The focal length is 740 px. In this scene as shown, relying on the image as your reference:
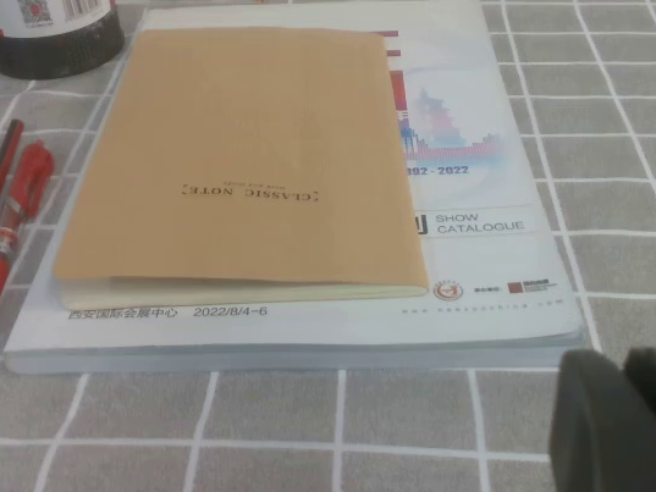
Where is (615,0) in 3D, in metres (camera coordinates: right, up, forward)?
(0.191, 0.164, 0.501)

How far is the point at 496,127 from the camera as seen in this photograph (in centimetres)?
36.7

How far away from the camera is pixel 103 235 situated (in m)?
0.289

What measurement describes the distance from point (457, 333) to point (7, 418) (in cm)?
16.3

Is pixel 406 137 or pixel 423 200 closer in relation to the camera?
pixel 423 200

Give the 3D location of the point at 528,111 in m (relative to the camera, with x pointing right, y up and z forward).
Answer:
(0.107, 0.072, 0.401)

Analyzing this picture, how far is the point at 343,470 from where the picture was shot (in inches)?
9.47

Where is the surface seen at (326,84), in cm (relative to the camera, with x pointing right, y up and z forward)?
(-0.1, 8.3, 38.5)

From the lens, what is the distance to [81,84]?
43.7 centimetres

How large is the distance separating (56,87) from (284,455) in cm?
28.8

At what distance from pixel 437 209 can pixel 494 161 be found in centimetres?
4.5

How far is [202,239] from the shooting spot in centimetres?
28.9

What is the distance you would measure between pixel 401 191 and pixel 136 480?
161 mm

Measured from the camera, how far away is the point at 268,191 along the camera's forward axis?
315 mm

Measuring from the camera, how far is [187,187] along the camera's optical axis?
0.314 m

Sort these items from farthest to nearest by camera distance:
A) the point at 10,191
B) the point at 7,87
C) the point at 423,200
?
1. the point at 7,87
2. the point at 10,191
3. the point at 423,200

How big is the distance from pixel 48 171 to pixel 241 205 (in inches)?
4.68

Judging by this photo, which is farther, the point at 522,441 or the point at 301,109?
the point at 301,109

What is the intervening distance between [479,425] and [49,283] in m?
0.173

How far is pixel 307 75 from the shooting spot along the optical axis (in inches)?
15.39

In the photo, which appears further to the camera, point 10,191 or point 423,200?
point 10,191

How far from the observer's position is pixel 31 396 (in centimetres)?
26.8

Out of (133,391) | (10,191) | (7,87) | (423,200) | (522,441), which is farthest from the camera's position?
(7,87)
